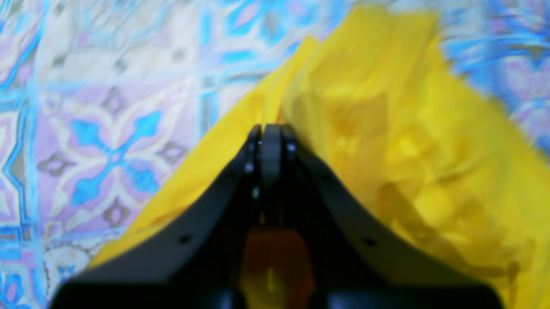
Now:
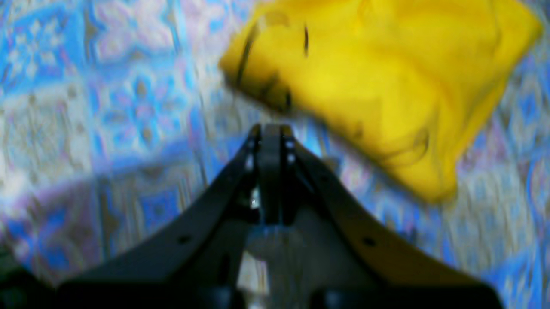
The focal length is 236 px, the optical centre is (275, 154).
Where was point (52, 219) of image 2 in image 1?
out of view
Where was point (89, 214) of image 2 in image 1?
out of view
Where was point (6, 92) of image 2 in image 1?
out of view
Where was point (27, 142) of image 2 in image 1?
out of view
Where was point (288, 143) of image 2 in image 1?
on the gripper
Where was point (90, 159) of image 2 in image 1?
out of view
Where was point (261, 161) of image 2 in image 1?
on the gripper
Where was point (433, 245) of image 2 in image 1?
out of view
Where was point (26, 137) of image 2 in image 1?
out of view
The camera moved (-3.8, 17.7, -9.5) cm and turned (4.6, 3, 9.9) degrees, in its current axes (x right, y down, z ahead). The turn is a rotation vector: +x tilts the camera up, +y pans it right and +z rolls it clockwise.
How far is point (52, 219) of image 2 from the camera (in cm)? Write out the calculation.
In image 1: out of view, so can't triangulate
Depth by eye ≈ 16.5 cm
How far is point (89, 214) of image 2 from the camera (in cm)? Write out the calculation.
In image 1: out of view, so can't triangulate
Depth by eye ≈ 16.8 cm
